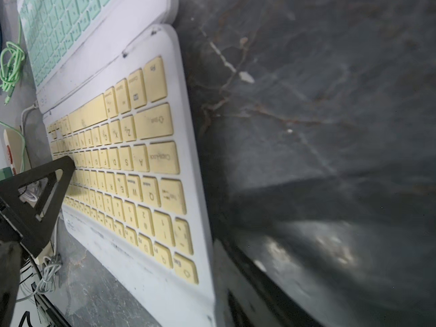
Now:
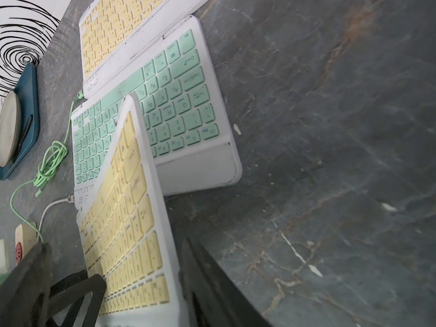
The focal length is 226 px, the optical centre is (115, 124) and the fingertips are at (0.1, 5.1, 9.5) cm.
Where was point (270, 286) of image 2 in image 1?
[197, 116]
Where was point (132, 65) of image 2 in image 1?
out of view
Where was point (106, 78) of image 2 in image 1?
out of view
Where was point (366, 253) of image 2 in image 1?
[315, 22]
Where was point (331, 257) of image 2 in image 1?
[267, 50]
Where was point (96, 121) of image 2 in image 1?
[36, 3]
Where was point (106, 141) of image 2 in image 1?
[47, 24]
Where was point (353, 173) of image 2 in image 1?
out of view
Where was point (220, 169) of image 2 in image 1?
[151, 2]
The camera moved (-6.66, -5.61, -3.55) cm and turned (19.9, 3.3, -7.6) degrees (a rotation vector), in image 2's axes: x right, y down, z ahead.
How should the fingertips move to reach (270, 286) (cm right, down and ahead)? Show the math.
Same point in image 1: (197, 116)
Lens distortion: small
Without the rotation = (197, 116) rotated by (-19.9, -3.3, 7.6) degrees = (182, 207)
Parallax in x = 182 - 270 = -88 px
Pixels from centre = 182 - 115 = 67 px
Depth = (focal length * move right - pixels from centre * move ahead) / parallax = (226 * (-6.66) - 67 * (-3.55)) / (-88) = (-1505.16 - (-237.85)) / (-88) = -1267.31 / (-88) = 14.4 cm
Right of the camera ~ 10.0 cm
Down from the camera ~ 9.7 cm
From the fingertips = (right, down, depth) - fingertips = (10.0, 9.7, 14.4) - (0.1, 5.1, 9.5) = (9.9, 4.6, 4.9) cm
Is that point where the fingertips would close? no
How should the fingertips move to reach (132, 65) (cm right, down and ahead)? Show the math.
Same point in image 1: out of view, so can't triangulate
Estimated depth ~ 27.4 cm
Right of the camera ~ 2.1 cm
Down from the camera ~ -6.7 cm
From the fingertips = (right, down, depth) - fingertips = (2.1, -6.7, 27.4) - (0.1, 5.1, 9.5) = (2.0, -11.8, 17.9) cm
Is that point where the fingertips would close? no
